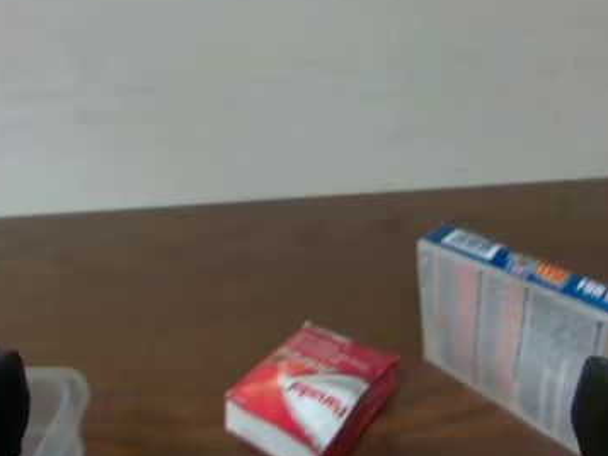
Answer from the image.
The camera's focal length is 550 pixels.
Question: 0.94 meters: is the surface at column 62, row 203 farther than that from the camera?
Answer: No

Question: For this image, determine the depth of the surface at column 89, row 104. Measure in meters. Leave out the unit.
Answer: 0.583

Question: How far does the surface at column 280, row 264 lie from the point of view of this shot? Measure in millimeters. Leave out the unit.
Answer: 510

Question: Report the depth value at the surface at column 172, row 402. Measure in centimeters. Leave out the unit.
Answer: 36.5

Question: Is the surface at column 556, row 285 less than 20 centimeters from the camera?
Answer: No

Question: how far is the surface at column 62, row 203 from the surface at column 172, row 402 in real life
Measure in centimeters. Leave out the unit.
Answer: 36.1

